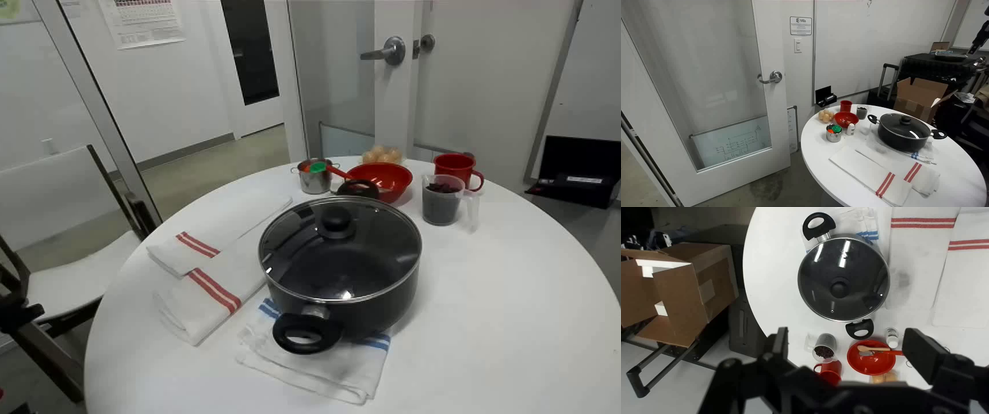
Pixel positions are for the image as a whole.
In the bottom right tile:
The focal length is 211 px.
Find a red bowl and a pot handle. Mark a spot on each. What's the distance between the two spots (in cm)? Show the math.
Red bowl: at (871, 363), depth ≈ 80.9 cm
Pot handle: at (827, 225), depth ≈ 50.3 cm
Offset across the image ≈ 45.1 cm
Depth offset = 80.9 - 50.3 = 30.6 cm
Distance = √(offset across the image² + depth offset²) = √(45.1² + 30.6²) = 54.5 cm
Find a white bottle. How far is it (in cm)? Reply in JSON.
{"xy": [892, 337], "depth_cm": 69.5}
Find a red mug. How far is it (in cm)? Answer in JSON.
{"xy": [831, 368], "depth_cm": 83.4}
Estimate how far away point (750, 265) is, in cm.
74.7
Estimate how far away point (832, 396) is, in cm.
8.2
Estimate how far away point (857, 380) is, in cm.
89.7
